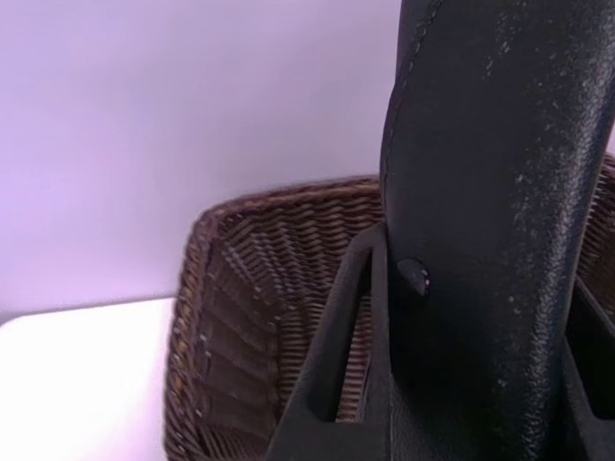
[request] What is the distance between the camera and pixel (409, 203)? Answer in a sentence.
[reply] It's about 92 millimeters away.
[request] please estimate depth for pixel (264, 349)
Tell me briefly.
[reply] Roughly 414 millimeters from the viewpoint.
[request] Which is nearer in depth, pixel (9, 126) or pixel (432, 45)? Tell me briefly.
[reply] Going with pixel (432, 45).
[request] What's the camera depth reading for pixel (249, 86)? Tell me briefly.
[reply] Maybe 351 millimeters.
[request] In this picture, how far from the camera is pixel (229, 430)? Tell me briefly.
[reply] Roughly 336 millimeters.
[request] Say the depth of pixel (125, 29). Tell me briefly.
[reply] Depth: 332 millimeters.
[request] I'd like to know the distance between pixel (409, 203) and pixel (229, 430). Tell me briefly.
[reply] Roughly 278 millimeters.
